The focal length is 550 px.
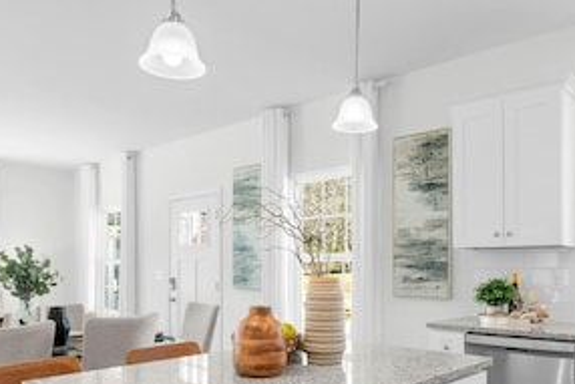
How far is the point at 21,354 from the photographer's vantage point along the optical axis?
2509 millimetres

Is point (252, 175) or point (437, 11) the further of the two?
point (252, 175)

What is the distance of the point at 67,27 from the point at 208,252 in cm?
303

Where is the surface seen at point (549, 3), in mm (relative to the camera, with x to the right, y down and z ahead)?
(1474, -1034, 3307)

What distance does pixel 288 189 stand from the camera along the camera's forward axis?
5.22 meters

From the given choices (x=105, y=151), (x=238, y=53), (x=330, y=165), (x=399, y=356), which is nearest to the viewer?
(x=399, y=356)

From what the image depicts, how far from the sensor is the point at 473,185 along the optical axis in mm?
3566

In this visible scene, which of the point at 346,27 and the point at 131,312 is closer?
the point at 346,27

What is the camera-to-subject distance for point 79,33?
3.73m

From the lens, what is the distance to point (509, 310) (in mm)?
3321

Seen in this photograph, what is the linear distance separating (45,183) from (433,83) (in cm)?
619

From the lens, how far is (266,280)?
509cm

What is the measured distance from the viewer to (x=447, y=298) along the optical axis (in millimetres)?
3897

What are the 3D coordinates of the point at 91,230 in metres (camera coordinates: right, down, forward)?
(-2.89, 0.60, 8.13)

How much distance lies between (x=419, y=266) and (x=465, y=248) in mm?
443

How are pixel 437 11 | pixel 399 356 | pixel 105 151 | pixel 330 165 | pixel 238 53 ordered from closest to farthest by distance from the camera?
1. pixel 399 356
2. pixel 437 11
3. pixel 238 53
4. pixel 330 165
5. pixel 105 151

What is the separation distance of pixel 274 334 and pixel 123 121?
4597mm

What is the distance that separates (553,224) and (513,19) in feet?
4.12

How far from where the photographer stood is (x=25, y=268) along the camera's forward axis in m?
4.14

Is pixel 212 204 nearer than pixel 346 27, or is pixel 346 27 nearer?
pixel 346 27

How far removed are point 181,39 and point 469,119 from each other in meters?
2.28

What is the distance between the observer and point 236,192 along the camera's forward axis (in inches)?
231

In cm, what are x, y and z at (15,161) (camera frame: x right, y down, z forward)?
(-385, -38, 793)
